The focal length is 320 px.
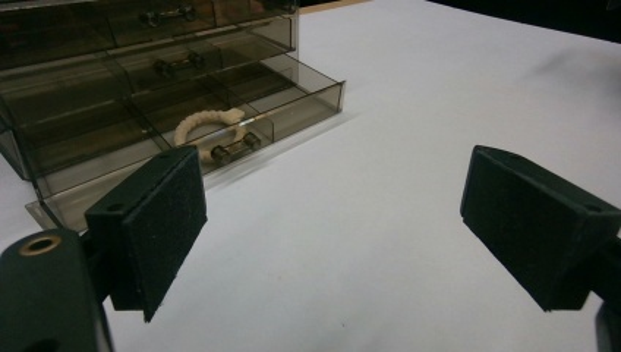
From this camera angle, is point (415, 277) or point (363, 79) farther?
point (363, 79)

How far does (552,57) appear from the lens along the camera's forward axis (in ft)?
1.417

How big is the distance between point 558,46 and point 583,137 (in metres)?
0.279

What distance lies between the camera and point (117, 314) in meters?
0.148

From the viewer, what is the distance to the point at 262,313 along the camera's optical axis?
0.495 ft

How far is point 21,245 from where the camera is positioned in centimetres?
6.1

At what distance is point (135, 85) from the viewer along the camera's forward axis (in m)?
0.223

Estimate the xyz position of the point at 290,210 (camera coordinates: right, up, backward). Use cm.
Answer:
(-1.3, -2.2, -20.3)

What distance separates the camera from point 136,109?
9.79 inches

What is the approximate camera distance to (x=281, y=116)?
9.65 inches

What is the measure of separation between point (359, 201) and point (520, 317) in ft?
0.341

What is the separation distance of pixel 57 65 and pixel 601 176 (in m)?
0.376

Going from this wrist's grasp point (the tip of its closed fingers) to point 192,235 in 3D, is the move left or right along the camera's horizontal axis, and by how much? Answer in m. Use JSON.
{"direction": "left", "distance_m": 0.039}

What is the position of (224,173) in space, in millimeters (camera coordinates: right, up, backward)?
(-62, 2, -229)

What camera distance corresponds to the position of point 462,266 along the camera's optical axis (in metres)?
0.173

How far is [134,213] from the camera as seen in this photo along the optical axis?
2.56 inches

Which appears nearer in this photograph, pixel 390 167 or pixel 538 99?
pixel 390 167

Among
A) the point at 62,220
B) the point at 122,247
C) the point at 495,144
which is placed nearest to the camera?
the point at 122,247

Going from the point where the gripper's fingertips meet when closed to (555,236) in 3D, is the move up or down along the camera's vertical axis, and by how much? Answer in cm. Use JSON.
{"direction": "down", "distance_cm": 1.8}

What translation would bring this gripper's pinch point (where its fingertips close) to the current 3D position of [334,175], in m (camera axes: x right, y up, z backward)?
(0.013, -0.004, -0.123)

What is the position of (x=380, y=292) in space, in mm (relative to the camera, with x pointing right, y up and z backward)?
(35, -59, -160)

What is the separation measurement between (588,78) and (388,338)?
424mm

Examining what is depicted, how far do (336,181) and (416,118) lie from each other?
4.84 inches

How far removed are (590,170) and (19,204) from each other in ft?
1.307

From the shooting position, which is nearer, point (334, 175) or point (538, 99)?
point (334, 175)

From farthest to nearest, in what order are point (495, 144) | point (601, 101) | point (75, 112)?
point (601, 101), point (495, 144), point (75, 112)

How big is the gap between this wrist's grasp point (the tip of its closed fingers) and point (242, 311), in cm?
9.0
